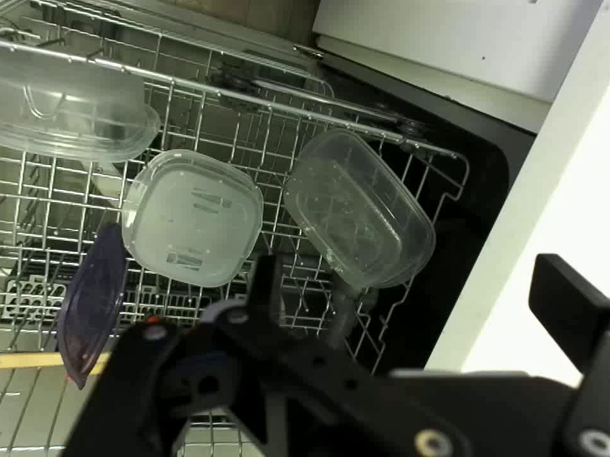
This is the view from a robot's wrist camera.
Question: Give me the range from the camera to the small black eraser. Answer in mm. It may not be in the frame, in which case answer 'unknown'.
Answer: unknown

Question: What distance separates the purple container from the camera in mm? It may not be in the frame, in which case answer 'unknown'.
Answer: ~527 mm

